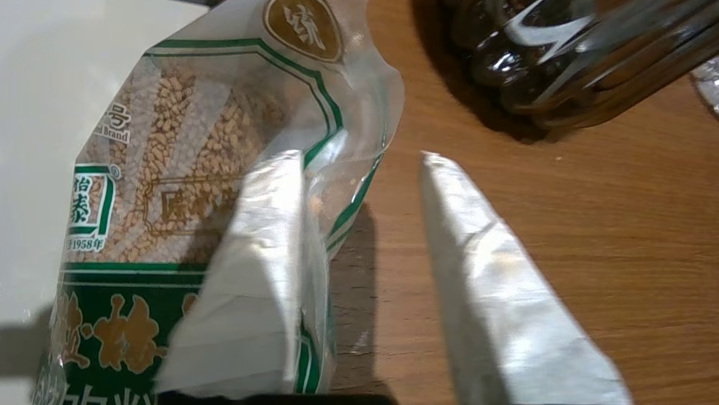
The camera's distance to point 716,384 comes out to 210 millimetres.
From the lens, point 5,152 is about 237 millimetres away.
Point 514,0 lies at roughly 168 millimetres from the camera.
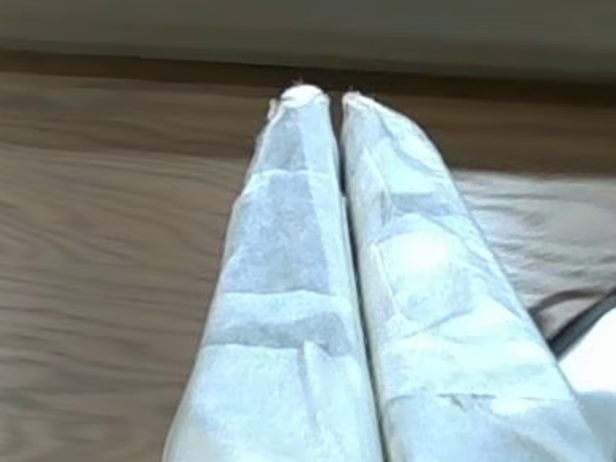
The camera's distance to point 170,300 comes out to 848 millimetres.
From the lens, point 208,95 is about 884 millimetres away.
Point 114,29 lies at roughly 788 millimetres from the camera.
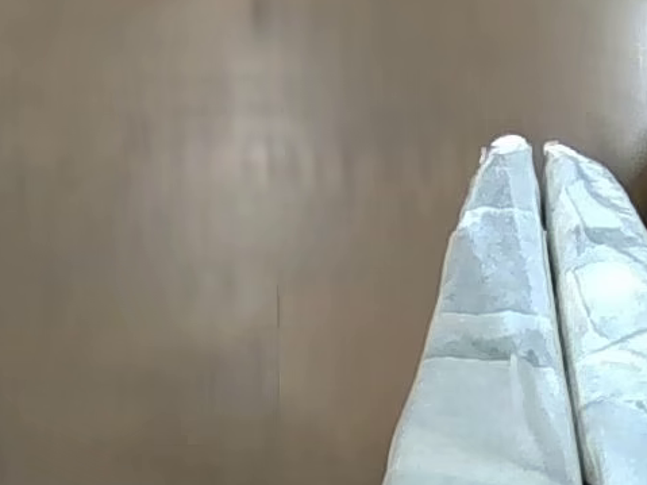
The camera's distance to point 38,300 comes out to 994 millimetres.
From the lens, point 300,119 is about 919 millimetres away.
Point 301,384 lies at roughly 940 millimetres from the camera.
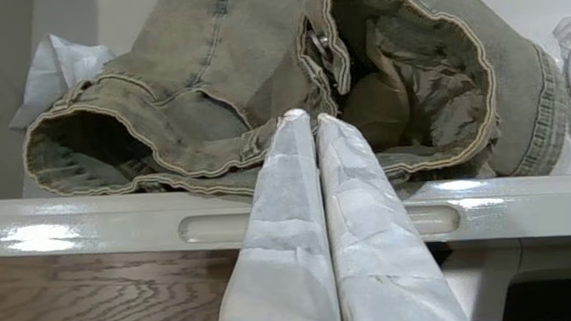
The camera's distance to point 548,29 comes out to 482 millimetres.
From the lens, point 95,29 is about 490 millimetres away.
Point 154,182 lies at roughly 303 millimetres from the camera.
